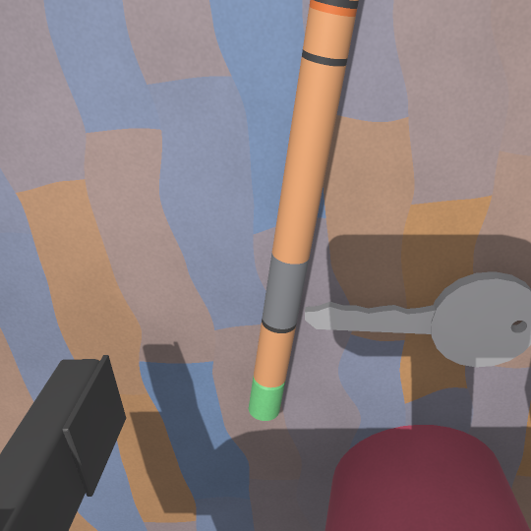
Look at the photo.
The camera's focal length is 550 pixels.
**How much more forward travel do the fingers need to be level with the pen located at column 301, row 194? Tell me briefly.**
2.1 centimeters from the fingertips.

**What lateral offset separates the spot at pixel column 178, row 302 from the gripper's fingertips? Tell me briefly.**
That's 4.0 centimeters to the left.

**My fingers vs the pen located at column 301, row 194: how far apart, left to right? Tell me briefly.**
My estimate is 0.8 centimeters to the left.

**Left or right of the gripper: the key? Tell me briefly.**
Should be right.

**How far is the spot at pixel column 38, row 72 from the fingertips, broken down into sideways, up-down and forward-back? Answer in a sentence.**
Move the gripper 6.0 centimeters to the left, 5.6 centimeters up and 3.0 centimeters forward.

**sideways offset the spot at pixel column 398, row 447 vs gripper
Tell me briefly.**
Roughly 1.7 centimeters to the right.

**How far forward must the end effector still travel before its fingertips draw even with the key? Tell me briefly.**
2.6 centimeters in the pointing direction.

